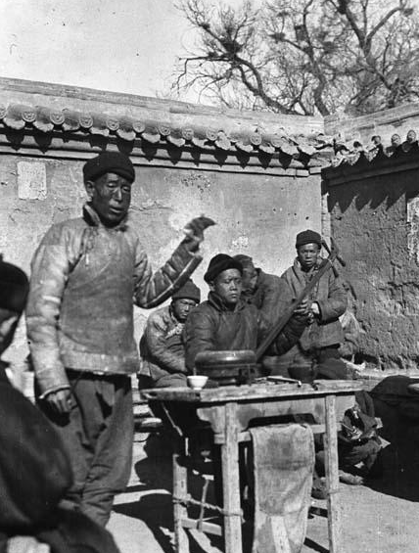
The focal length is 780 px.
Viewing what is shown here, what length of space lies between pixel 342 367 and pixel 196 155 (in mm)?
2834

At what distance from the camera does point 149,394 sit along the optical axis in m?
4.59

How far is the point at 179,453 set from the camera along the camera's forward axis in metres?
4.83

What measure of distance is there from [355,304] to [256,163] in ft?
6.18

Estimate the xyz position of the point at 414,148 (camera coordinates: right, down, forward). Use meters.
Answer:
(1.98, -1.24, 7.56)

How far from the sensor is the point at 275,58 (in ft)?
63.8

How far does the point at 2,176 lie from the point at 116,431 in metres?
3.87

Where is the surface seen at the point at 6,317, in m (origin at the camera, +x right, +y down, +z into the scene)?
(-0.78, 0.16, 3.01)

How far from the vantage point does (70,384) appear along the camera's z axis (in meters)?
3.80

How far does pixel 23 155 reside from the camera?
7174 mm

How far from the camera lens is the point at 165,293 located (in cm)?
418

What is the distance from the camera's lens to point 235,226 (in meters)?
8.50

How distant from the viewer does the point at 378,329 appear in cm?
817

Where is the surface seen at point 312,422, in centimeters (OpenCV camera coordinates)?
(71, 100, 540)

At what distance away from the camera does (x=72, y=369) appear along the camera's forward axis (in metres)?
3.78

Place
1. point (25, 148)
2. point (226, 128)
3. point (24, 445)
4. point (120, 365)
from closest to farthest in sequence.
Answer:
point (24, 445), point (120, 365), point (25, 148), point (226, 128)

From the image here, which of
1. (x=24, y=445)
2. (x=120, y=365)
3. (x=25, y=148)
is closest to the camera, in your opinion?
(x=24, y=445)

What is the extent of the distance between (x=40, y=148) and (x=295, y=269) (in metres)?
2.61

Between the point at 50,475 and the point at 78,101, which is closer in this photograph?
the point at 50,475

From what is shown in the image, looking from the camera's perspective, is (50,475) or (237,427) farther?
(237,427)

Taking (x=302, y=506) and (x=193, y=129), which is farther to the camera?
(x=193, y=129)

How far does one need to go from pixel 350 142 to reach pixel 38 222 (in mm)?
3621

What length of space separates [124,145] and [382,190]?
2718 millimetres
